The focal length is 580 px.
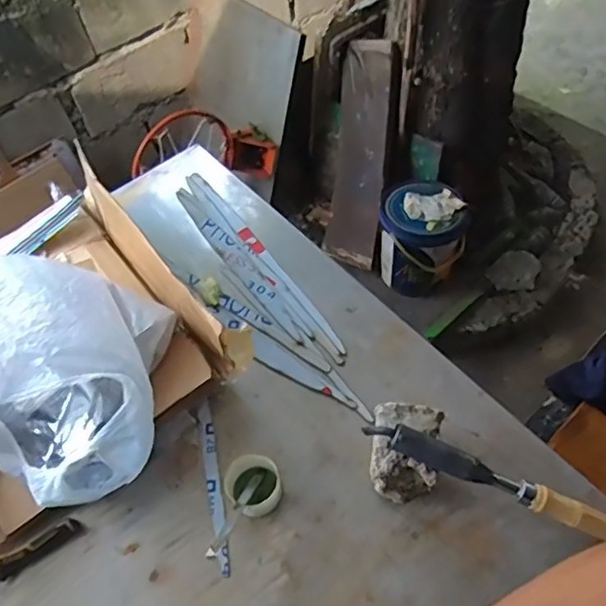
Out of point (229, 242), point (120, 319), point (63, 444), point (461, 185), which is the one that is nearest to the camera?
point (63, 444)

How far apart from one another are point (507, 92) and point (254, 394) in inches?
47.27

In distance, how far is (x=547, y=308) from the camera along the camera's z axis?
1.622m

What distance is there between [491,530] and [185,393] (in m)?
0.430

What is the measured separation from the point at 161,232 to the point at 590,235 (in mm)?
1366

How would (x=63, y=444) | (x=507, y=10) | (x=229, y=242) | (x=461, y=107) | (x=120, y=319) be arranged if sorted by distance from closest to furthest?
(x=63, y=444)
(x=120, y=319)
(x=229, y=242)
(x=507, y=10)
(x=461, y=107)

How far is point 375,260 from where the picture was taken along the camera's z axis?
1639 mm

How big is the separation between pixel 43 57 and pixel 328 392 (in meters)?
1.287

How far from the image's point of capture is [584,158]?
204.0cm

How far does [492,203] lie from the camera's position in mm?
1745

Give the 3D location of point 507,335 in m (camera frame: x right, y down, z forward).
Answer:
(0.567, 0.090, 1.608)

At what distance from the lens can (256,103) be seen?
178.0cm

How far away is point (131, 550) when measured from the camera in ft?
2.359

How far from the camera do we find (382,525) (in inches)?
28.29

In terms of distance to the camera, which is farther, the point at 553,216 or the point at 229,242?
the point at 553,216

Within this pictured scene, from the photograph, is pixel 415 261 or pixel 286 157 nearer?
pixel 415 261

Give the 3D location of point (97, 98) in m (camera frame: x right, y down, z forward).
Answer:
(-0.611, -0.606, 1.719)

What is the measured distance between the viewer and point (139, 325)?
78.6cm

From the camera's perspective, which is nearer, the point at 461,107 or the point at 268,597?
the point at 268,597

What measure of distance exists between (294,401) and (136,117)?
4.512 ft

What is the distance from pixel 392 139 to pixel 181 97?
78.7cm

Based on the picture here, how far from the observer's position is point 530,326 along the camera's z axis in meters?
1.615

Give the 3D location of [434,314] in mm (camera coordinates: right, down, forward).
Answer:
(353, 32, 1548)
